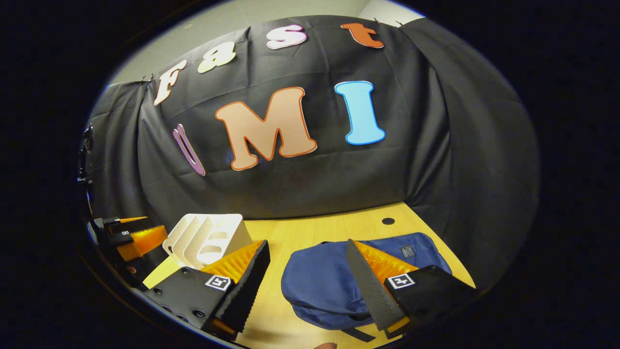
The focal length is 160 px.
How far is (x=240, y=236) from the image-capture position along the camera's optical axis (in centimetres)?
41.0

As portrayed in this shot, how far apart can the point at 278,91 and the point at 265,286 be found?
72.0 centimetres

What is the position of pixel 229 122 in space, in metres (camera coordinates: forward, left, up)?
(0.519, 0.315, 0.253)

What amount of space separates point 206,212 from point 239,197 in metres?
0.299

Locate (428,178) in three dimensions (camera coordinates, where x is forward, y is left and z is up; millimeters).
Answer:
(547, -532, 3)

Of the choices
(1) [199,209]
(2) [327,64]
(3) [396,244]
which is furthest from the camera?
(1) [199,209]

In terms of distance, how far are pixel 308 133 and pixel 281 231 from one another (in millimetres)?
456

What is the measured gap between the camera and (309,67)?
0.433 m

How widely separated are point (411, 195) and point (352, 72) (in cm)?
64.6

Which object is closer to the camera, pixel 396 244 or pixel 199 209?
pixel 396 244

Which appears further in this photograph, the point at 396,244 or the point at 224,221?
the point at 224,221

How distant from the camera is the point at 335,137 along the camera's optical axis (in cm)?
53.0

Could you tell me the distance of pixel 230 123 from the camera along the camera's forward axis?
52.1 cm

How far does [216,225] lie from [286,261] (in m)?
0.289

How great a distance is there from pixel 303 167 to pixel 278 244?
34.5cm

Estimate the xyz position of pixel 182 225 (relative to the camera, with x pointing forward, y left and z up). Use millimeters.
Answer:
(418, 481, -198)

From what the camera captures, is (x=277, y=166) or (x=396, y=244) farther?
(x=277, y=166)

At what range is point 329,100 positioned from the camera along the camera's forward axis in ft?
1.577

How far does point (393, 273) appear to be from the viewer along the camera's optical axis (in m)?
0.075

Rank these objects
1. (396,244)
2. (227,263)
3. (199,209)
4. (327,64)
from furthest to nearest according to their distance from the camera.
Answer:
1. (199,209)
2. (327,64)
3. (396,244)
4. (227,263)

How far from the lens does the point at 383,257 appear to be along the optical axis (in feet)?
0.325

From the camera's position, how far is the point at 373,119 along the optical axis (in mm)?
492

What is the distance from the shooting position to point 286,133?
531 millimetres
